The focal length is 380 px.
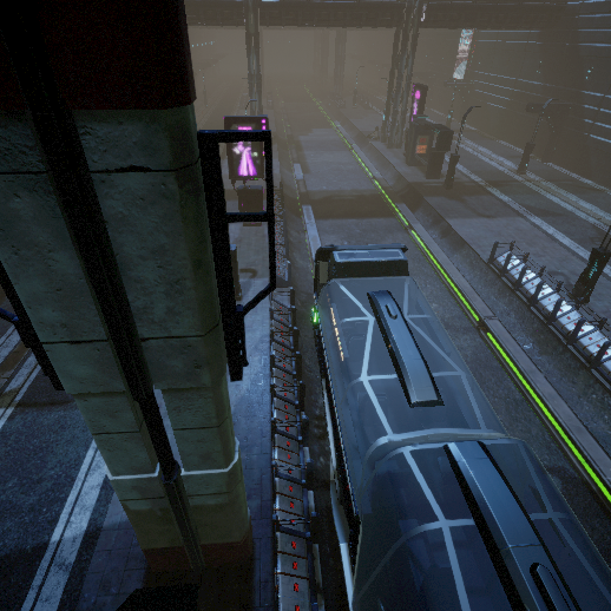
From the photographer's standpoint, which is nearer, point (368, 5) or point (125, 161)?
point (125, 161)

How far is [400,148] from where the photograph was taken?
37268 mm

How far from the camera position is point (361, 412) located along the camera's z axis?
26.9 feet

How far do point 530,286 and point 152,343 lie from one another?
55.9ft

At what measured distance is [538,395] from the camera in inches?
515

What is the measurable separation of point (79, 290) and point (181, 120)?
215 centimetres

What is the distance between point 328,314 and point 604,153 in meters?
31.3

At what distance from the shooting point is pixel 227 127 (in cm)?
1896

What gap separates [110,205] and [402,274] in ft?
26.5

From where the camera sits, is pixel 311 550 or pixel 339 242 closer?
pixel 311 550

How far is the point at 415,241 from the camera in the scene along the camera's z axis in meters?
23.0

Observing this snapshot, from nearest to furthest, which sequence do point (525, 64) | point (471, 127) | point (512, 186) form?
point (512, 186)
point (525, 64)
point (471, 127)

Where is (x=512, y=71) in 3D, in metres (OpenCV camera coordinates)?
(21.63, -24.60, 38.42)

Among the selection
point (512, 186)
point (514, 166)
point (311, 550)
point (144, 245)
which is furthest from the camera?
point (514, 166)

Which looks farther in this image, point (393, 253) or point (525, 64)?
point (525, 64)

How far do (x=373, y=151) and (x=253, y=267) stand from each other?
25701 millimetres

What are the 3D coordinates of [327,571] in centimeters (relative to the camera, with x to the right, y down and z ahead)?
(48, 590, 881)

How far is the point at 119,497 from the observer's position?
654 centimetres

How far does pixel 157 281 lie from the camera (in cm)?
407

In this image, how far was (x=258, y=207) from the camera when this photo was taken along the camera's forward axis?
21.6 m

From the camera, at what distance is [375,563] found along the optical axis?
7.30 meters

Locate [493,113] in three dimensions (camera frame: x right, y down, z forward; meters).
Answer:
(21.45, -22.00, 42.17)

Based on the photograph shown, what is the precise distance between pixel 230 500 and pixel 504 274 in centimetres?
1632
